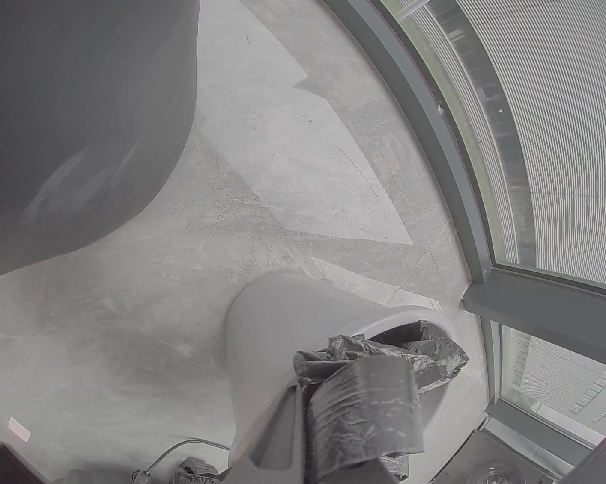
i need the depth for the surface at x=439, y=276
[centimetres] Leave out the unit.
47.1
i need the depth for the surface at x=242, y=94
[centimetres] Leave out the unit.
28.3
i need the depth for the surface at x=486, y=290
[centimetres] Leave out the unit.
47.6
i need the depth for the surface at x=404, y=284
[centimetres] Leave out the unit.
43.2
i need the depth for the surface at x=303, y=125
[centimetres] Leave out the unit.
31.9
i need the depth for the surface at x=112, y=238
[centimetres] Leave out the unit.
24.5
